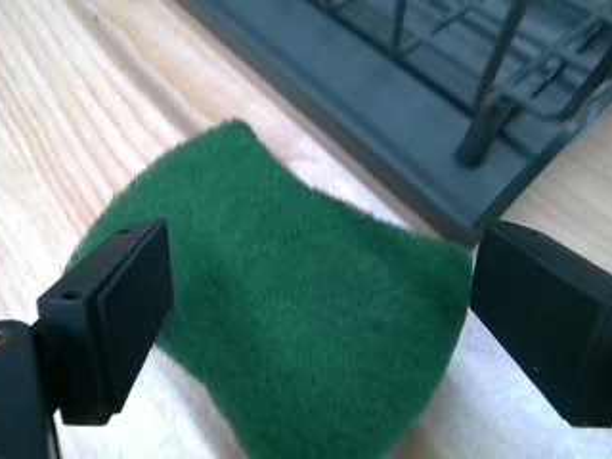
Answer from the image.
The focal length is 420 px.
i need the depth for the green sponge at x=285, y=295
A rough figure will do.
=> Around 10 cm.
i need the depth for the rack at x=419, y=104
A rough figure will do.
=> Around 14 cm.
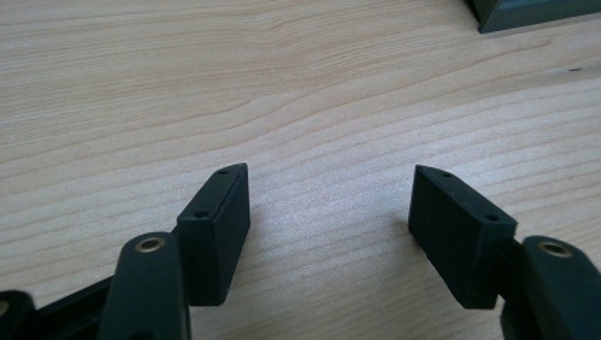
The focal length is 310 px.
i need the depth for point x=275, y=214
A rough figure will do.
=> Around 11 cm.
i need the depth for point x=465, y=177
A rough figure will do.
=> Around 12 cm.
